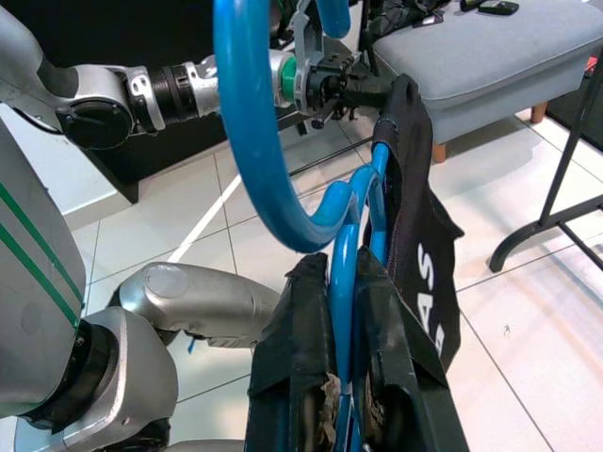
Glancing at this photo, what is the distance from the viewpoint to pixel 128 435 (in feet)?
1.02

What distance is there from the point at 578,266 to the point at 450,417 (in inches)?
39.80

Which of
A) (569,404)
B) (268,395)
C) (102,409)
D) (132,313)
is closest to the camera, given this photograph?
(268,395)

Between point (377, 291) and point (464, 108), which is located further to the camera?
point (464, 108)

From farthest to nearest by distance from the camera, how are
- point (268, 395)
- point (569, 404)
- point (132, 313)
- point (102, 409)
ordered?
point (569, 404) → point (132, 313) → point (102, 409) → point (268, 395)

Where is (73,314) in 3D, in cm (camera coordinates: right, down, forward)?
(-17.8, 7.2, 29.3)

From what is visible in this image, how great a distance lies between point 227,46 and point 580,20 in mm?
1133

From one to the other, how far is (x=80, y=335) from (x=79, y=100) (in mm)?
213

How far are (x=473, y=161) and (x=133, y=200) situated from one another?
125.2cm

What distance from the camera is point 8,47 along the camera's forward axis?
299 mm

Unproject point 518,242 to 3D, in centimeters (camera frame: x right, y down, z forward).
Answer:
(48.1, 4.7, 84.3)

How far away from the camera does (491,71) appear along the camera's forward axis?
0.88 m

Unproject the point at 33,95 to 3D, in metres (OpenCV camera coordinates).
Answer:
(-0.236, -0.110, 0.331)

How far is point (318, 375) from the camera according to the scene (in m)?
0.06

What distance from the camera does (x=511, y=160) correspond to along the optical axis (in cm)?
105.4

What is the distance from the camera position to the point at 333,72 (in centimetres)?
37.6

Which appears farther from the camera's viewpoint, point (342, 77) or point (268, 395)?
point (342, 77)

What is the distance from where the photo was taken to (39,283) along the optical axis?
9.88 inches

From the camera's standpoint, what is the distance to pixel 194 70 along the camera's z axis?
0.40m

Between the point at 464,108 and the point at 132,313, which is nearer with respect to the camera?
the point at 132,313

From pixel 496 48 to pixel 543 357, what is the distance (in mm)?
710

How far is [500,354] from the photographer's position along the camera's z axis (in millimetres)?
815

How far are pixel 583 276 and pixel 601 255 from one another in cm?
7.9
